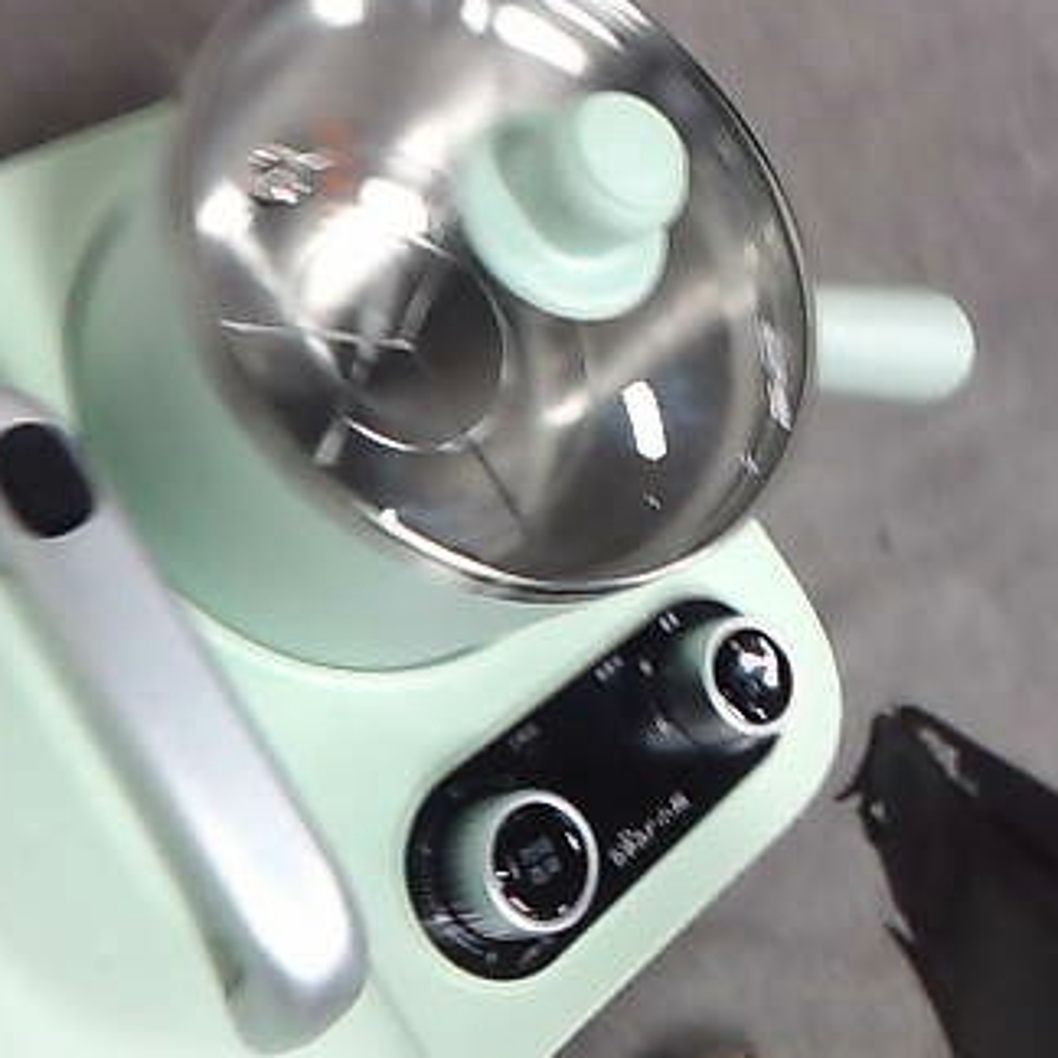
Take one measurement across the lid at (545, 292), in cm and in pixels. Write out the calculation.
Physical span ≈ 15.3 cm
Edge pixels: (194, 75), (786, 441)
Span in pixels = √((786 - 194)² + (441 - 75)²) = 696 px
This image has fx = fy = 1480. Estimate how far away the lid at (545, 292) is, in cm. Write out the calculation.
Distance = focal length · physical span / span in pixels = 1480 · 15.3 / 696 = 32.5 cm
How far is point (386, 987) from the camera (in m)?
0.345
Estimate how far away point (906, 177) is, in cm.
61.7
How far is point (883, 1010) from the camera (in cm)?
46.7
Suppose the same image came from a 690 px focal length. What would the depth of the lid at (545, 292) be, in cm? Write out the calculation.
Distance = focal length · physical span / span in pixels = 690 · 15.3 / 696 = 15.2 cm
